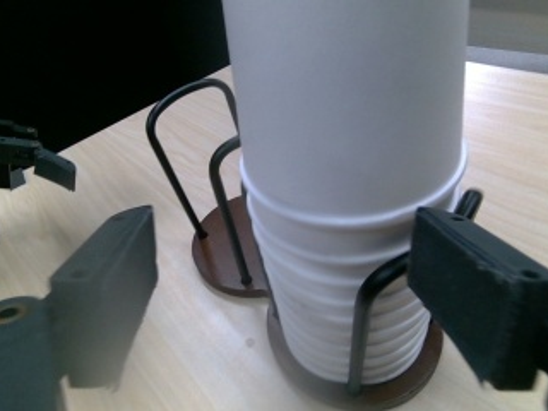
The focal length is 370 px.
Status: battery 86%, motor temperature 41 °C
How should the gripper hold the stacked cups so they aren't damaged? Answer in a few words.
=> Gently, without squeezing hard
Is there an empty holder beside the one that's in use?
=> Yes, there is an empty holder to the left.
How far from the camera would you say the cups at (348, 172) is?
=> Close to 4.5 inches.
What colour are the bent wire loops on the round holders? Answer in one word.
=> Black
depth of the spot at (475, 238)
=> Roughly 3.2 inches.
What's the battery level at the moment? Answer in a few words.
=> 86%
